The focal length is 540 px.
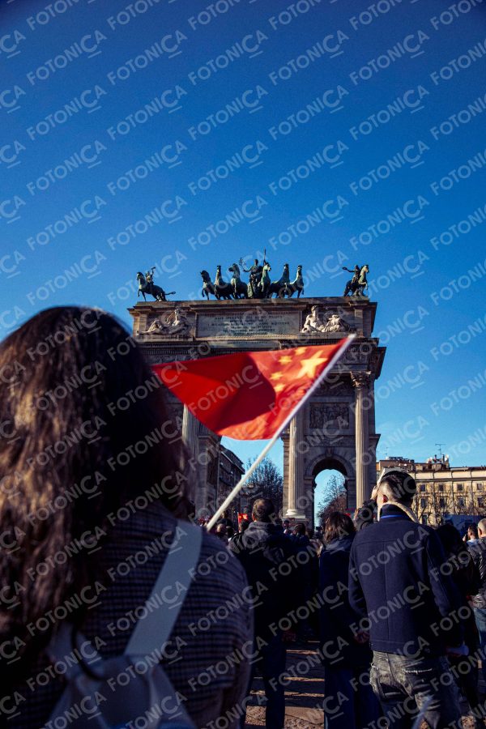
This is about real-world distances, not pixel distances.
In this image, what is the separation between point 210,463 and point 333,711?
29.0 m

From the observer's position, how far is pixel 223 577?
1344mm

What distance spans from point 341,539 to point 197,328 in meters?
29.3

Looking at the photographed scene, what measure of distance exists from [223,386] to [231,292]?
32371mm

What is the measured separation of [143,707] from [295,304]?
3272 cm

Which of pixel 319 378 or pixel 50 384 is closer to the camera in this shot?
pixel 50 384

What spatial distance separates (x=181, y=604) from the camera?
1233 mm

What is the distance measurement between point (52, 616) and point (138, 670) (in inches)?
8.4

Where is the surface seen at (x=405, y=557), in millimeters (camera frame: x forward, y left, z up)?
(3799, -1147, -1364)

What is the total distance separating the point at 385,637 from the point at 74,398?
3393mm

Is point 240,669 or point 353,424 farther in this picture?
point 353,424

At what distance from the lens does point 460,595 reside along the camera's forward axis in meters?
3.79

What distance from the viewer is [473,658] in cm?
580

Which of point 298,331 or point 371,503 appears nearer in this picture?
point 371,503

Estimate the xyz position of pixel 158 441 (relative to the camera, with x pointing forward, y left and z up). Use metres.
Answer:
(1.40, 0.22, -0.20)

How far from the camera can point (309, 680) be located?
772 centimetres

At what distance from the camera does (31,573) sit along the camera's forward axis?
1.13m

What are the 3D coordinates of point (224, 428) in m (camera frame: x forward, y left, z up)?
(3.87, 0.13, -0.46)

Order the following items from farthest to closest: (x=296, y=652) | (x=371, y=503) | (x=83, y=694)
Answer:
(x=296, y=652), (x=371, y=503), (x=83, y=694)

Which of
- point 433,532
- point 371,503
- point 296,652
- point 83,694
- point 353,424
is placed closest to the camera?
point 83,694

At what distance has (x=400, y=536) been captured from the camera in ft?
12.6

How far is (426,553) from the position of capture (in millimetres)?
3721

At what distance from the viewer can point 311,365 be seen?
13.7 ft
